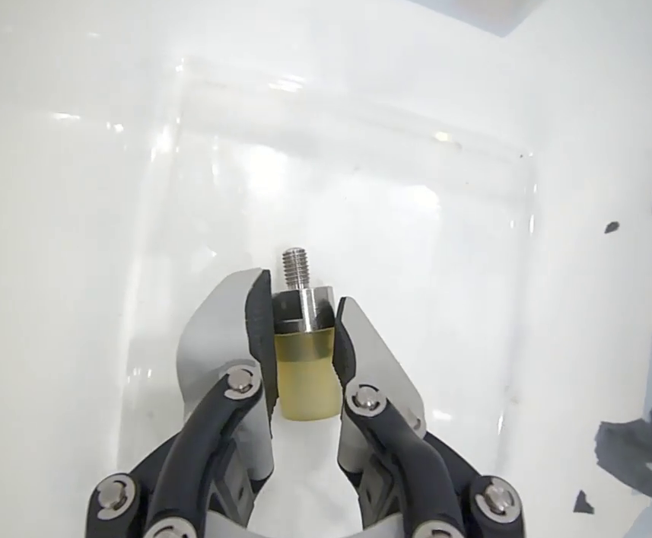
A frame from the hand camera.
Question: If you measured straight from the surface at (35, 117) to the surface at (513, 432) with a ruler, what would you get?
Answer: 27.0 centimeters

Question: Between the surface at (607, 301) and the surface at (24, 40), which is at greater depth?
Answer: the surface at (607, 301)

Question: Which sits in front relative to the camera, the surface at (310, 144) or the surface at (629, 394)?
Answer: the surface at (310, 144)

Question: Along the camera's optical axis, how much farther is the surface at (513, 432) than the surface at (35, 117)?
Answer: 3.7 centimeters

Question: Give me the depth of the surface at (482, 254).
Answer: 19.3 centimeters

